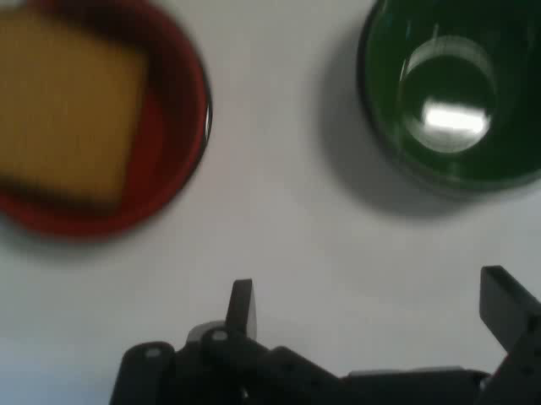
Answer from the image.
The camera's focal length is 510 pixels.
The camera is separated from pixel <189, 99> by 354 mm.
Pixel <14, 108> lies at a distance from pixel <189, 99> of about 111 mm.
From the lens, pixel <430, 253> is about 375 mm away.
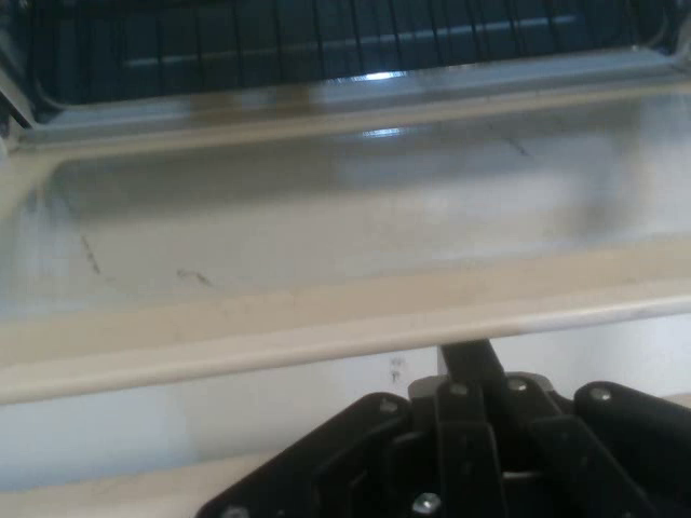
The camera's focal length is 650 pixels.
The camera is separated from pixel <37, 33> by 376 mm.
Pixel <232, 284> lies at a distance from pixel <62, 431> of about 123 mm.
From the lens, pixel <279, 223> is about 401 mm away.
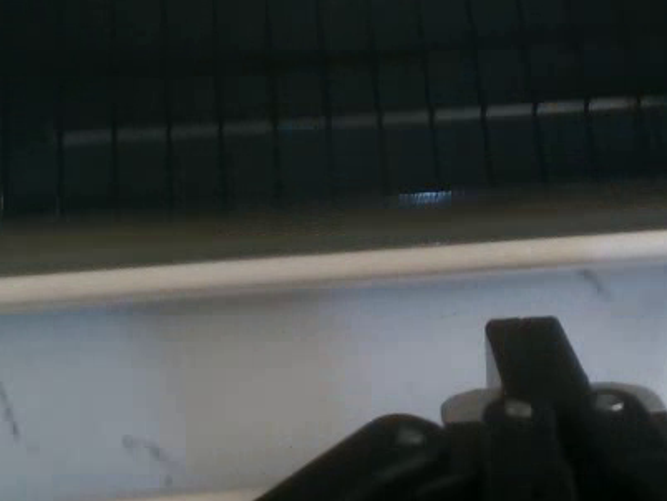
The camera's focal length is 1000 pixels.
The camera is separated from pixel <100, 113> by 475 mm.
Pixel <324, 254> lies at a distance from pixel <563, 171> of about 128 mm.
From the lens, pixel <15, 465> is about 448 mm away.
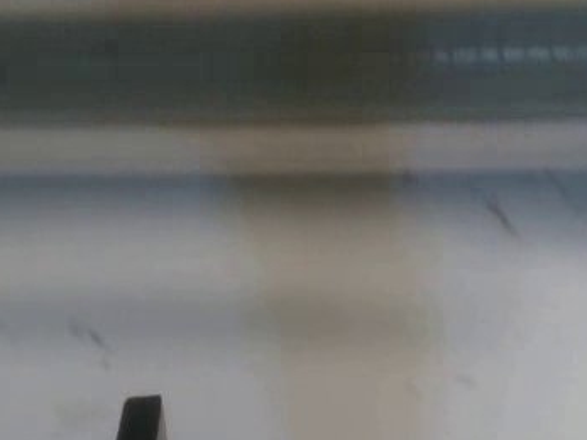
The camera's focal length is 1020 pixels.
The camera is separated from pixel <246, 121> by 484 mm.
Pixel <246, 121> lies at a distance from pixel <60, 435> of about 182 mm.
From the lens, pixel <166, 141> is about 488 mm away.
